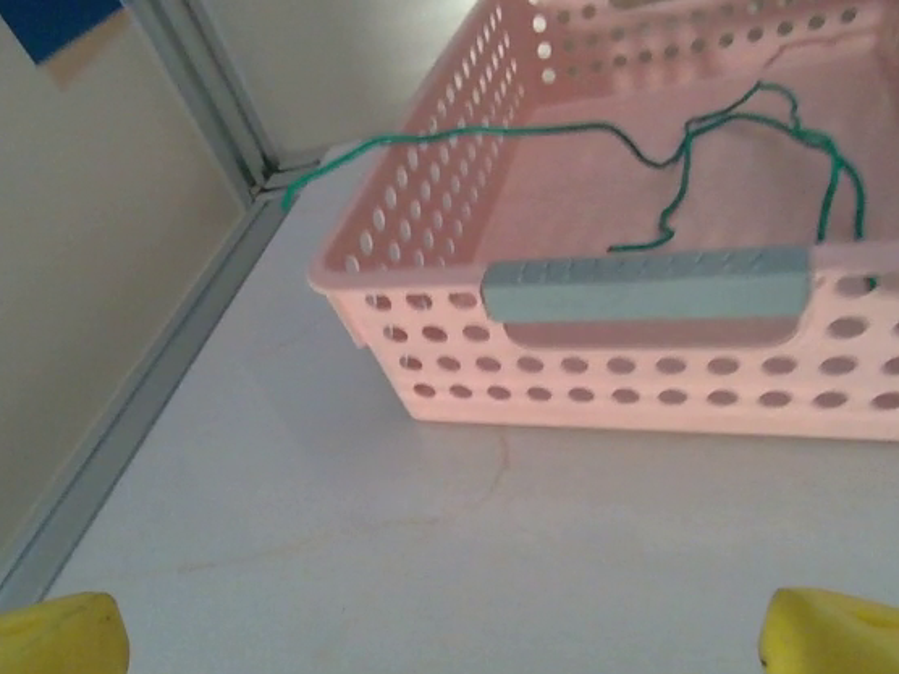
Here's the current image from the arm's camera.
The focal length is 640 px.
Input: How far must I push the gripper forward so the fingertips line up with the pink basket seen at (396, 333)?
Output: Along the tool axis, the pink basket seen at (396, 333) sits beyond the tool tip by 13.9 cm.
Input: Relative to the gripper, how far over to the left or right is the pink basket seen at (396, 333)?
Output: To line the gripper up with the pink basket seen at (396, 333), it needs to move 1.5 cm to the left.
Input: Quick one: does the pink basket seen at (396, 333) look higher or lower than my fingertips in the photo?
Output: The pink basket seen at (396, 333) is higher in the photo.
